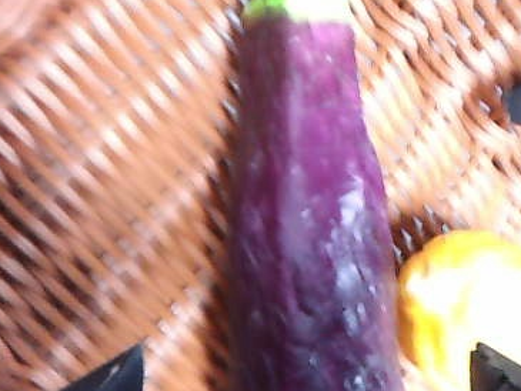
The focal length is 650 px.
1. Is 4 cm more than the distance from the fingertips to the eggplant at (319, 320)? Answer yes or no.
Yes.
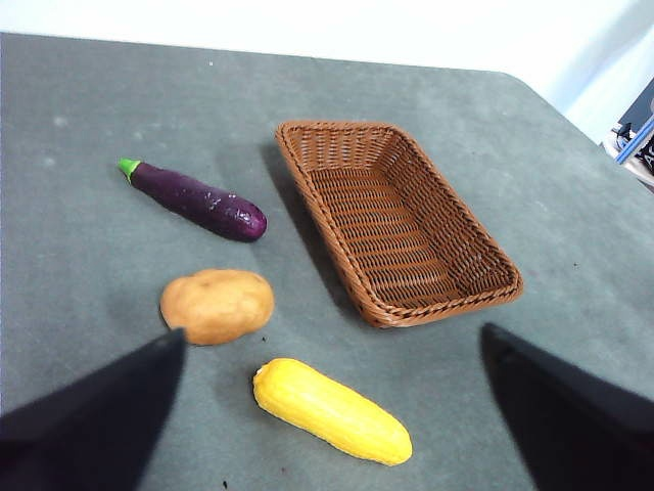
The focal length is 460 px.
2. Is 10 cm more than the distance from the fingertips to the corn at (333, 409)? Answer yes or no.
No.
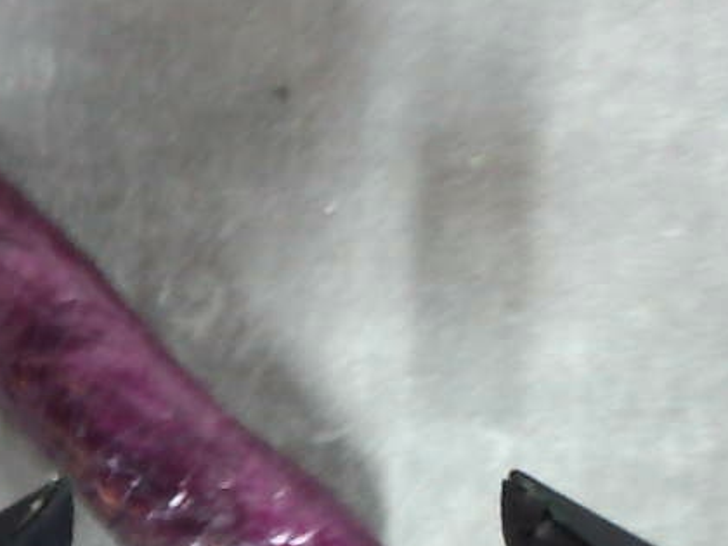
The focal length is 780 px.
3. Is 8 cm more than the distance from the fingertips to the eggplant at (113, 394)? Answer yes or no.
Yes.
